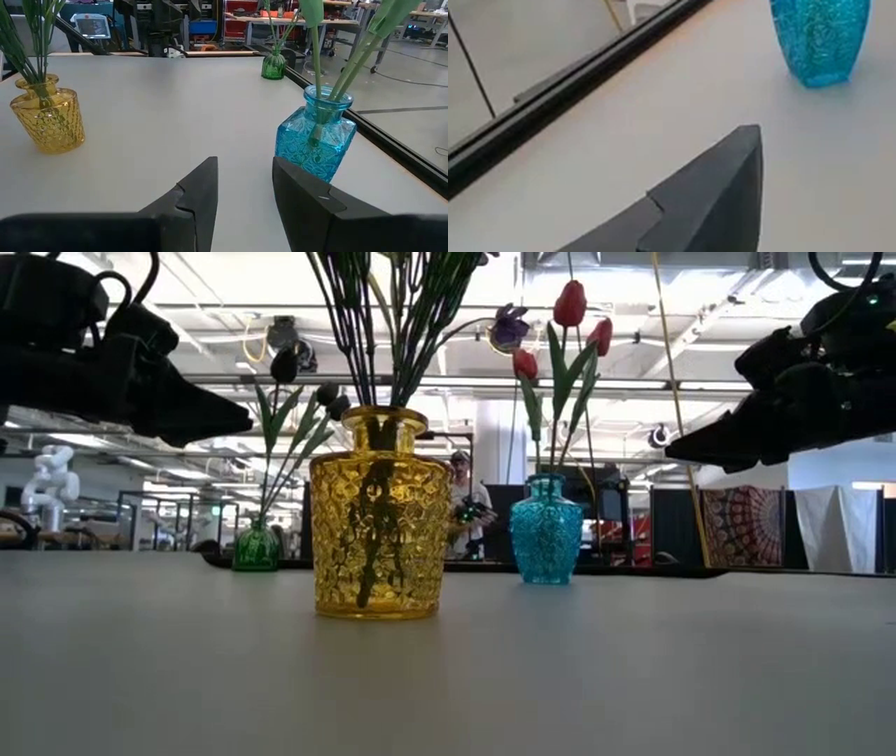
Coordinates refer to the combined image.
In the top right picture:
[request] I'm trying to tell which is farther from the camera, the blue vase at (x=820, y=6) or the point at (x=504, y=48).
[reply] The point at (x=504, y=48).
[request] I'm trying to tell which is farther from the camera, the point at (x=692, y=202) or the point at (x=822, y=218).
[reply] The point at (x=822, y=218).
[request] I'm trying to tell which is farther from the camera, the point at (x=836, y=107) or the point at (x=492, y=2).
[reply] The point at (x=492, y=2).
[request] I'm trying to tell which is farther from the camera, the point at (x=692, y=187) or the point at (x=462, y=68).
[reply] The point at (x=462, y=68).
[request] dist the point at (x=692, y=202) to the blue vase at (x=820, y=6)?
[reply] 361 millimetres.
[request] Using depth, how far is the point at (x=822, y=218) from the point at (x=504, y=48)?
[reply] 2673 millimetres.
